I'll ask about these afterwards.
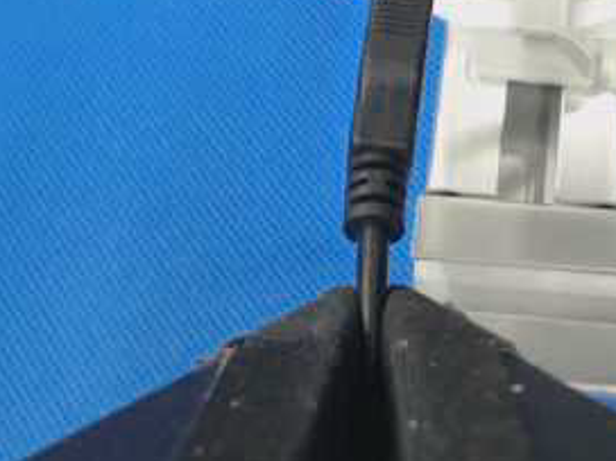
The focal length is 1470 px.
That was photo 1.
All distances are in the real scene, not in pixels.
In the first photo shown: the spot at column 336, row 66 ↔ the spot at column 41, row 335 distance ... 70 mm.
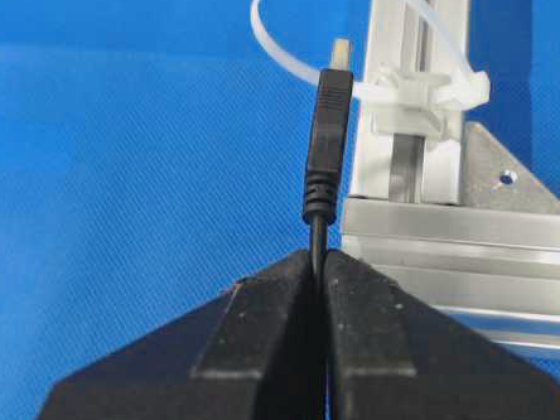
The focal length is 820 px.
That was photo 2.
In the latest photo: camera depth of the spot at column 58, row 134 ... 269 mm.
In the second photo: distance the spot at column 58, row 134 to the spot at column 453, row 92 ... 128 mm.
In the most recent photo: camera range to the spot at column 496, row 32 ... 272 mm.
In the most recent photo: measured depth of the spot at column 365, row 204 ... 211 mm.
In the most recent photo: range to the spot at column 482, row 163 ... 220 mm.
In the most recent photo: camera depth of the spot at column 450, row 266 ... 205 mm.
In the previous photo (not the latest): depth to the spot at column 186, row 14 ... 273 mm.
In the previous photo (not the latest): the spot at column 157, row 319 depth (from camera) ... 242 mm.
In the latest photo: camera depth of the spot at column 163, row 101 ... 271 mm.
